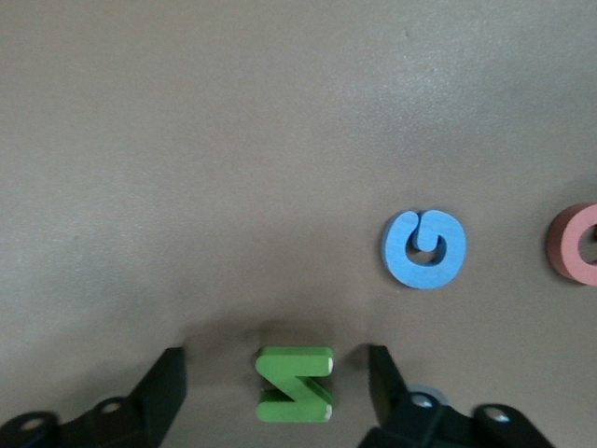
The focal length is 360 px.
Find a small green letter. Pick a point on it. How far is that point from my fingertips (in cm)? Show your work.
Where the fingertips would meet: at (276, 357), depth ≈ 16.4 cm
Small green letter: at (299, 400), depth ≈ 15.0 cm
Forward = object depth - fingertip depth = 15.0 - 16.4 = -1.4 cm
Right of the fingertips ≈ 1.0 cm
Down from the fingertips ≈ 1.3 cm
Total distance = √(forward² + right² + down²) = √((-1.4)² + 1.0² + 1.3²) = 2.2 cm
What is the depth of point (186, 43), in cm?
14.0
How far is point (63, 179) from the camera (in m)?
0.148
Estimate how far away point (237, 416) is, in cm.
15.9
